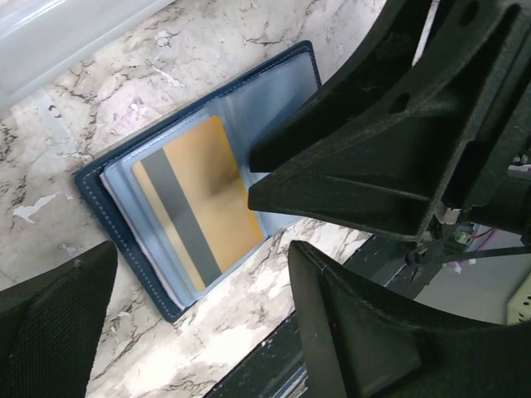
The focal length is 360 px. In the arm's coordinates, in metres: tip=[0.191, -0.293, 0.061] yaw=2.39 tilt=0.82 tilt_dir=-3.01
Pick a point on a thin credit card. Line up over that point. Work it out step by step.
Thin credit card: pixel (188, 177)
Going straight down, the gripper lands at: (159, 222)
Error right in the image ≈ 0.017 m
Error up in the image ≈ 0.021 m
Image right, in the arm's axes = (cos(yaw), sin(yaw)) = (cos(2.39), sin(2.39)) = (-0.731, 0.683)
Image up, in the arm's axes = (-sin(yaw), cos(yaw)) = (-0.683, -0.731)
Move = error right · image right + error up · image up = 0.017 · (-0.731, 0.683) + 0.021 · (-0.683, -0.731) = (-0.027, -0.004) m
Goal = tip + move = (0.191, -0.293) + (-0.027, -0.004) = (0.164, -0.297) m
Length of the move = √((-0.027)² + (-0.004)²) = 0.027 m
Lined up to begin with (within 0.02 m)? 0.027 ≥ 0.02, so no
